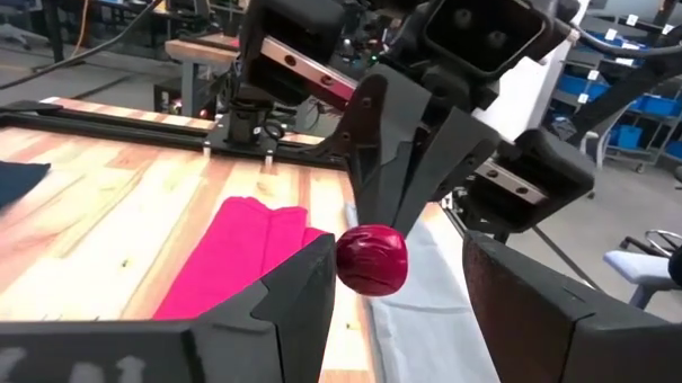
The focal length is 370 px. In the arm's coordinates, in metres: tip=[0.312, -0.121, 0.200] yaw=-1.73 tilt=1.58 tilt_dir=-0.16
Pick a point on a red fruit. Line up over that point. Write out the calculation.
Red fruit: pixel (370, 259)
Where the gripper would land: (397, 251)
Gap right in the image: about -0.008 m
Gap up in the image: about 0.000 m
Image right, in the arm's axes = (cos(yaw), sin(yaw)) = (cos(-1.73), sin(-1.73)) = (-0.159, -0.987)
Image up, in the arm's axes = (-sin(yaw), cos(yaw)) = (0.987, -0.159)
Move = gap right * image right + gap up * image up = -0.008 * (-0.159, -0.987) + 0.000 * (0.987, -0.159) = (0.001, 0.008) m
Target = tip + move = (0.312, -0.121) + (0.001, 0.008) = (0.313, -0.113) m
Length of the move = sqrt(0.001^2 + 0.008^2) = 0.008 m
Lined up before the move (within 0.02 m)? 0.008 < 0.02, so yes
